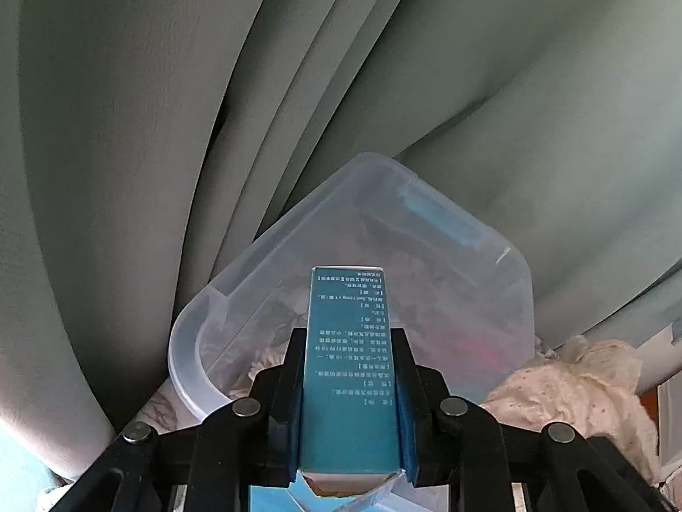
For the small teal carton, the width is 2.4 centimeters.
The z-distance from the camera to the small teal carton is 7.6 centimeters.
